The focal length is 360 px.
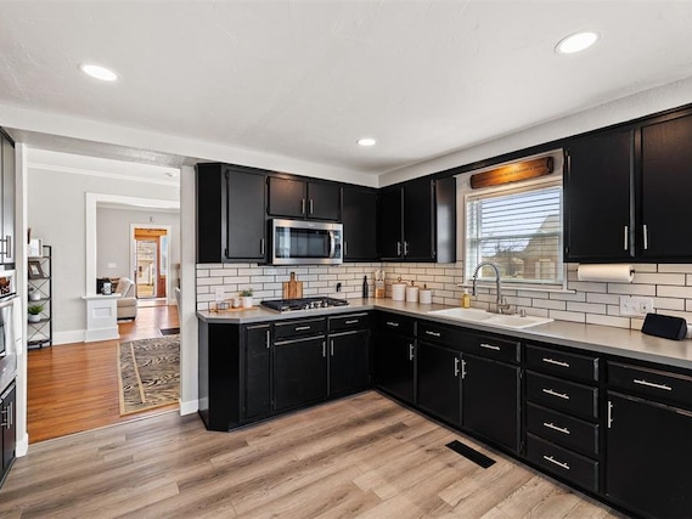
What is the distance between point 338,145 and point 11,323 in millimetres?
2679

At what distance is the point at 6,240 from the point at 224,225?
4.58 feet

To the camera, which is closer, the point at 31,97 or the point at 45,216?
the point at 31,97

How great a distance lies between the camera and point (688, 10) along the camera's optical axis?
1.44 m

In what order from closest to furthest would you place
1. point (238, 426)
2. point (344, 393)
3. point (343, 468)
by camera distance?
point (343, 468)
point (238, 426)
point (344, 393)

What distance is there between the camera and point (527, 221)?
3032 millimetres

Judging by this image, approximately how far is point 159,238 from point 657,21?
12.1 meters

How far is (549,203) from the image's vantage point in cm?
286

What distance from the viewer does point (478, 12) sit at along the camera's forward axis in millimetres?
1450

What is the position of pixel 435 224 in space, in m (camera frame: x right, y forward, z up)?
(0.89, 3.51, 0.35)

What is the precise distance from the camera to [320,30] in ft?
5.21

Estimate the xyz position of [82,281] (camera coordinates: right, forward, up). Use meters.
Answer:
(-4.26, 5.88, -0.35)

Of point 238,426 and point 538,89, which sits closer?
point 538,89

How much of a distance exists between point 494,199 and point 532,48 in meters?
1.75

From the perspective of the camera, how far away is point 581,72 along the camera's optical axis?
75.2 inches

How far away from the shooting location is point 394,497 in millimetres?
2128

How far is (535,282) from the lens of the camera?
9.70 feet

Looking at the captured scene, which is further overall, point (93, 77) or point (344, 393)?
point (344, 393)

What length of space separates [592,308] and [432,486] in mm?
1683

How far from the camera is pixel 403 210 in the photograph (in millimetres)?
3854

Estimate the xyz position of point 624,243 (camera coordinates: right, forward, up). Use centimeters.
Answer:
(173, 216, 10)

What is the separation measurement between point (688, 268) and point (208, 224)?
3.50 metres

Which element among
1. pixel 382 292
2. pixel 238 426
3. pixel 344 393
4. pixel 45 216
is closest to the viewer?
pixel 238 426
